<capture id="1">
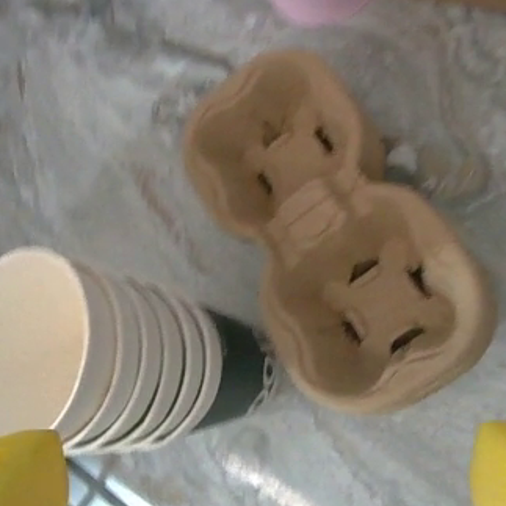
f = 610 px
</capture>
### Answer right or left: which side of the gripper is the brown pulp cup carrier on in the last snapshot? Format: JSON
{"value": "right"}

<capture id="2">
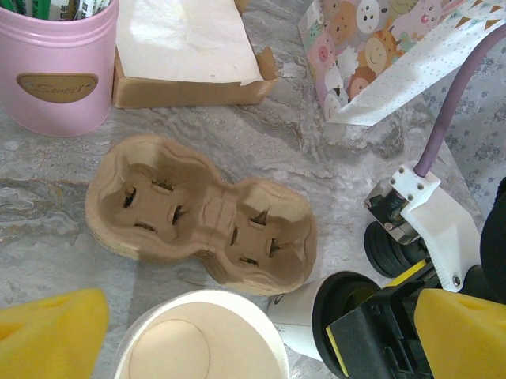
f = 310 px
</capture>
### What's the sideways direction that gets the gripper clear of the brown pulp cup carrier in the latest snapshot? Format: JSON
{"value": "right"}

